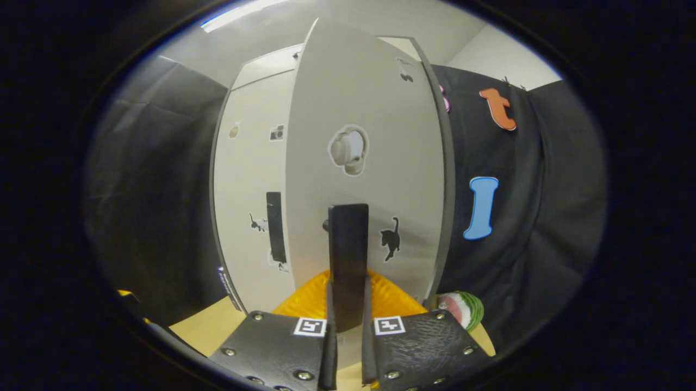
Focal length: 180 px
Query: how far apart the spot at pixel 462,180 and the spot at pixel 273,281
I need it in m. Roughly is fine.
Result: I'd say 0.75 m.
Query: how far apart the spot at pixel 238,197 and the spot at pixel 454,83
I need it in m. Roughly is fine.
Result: I'd say 1.00 m.
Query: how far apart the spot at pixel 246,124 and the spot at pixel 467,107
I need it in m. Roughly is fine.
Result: I'd say 0.84 m.
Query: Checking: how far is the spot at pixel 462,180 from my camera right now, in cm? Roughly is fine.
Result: I'd say 59 cm.
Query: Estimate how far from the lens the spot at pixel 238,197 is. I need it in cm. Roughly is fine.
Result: Roughly 33 cm.
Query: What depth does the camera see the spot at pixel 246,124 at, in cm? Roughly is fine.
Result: The camera is 31 cm from the spot at pixel 246,124.
